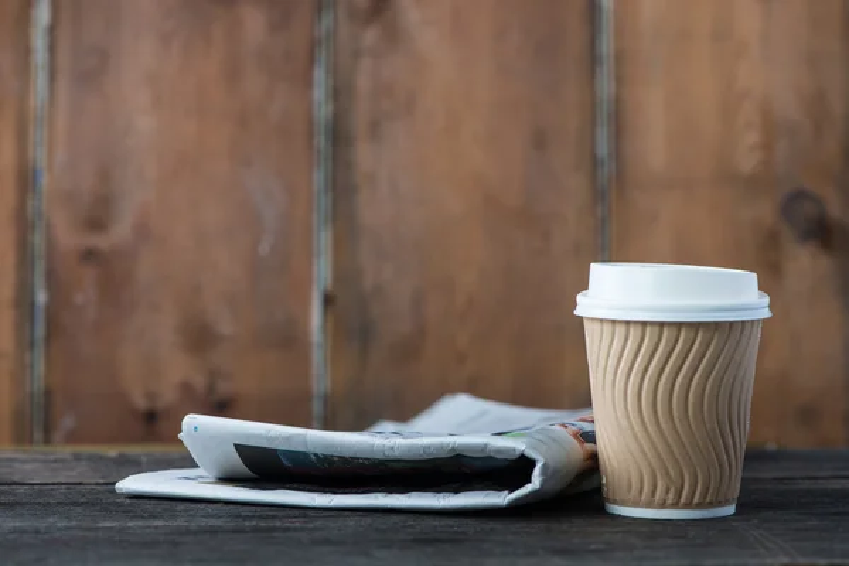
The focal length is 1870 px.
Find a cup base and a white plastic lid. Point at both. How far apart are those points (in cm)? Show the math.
Cup base: at (670, 512), depth: about 80.1 cm
White plastic lid: at (671, 293), depth: about 79.5 cm
Offset in the image plane: about 9.4 cm
Depth offset = 80.1 - 79.5 = 0.6 cm
Distance = sqrt(offset in the image plane^2 + depth offset^2) = sqrt(9.4^2 + 0.6^2) = 9.4 cm
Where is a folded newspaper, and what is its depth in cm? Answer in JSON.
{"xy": [388, 461], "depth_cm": 82.4}
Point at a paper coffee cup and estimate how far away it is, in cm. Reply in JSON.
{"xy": [672, 385], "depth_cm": 79.7}
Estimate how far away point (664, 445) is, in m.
0.802
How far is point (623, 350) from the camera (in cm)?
80.3
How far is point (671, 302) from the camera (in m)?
0.793
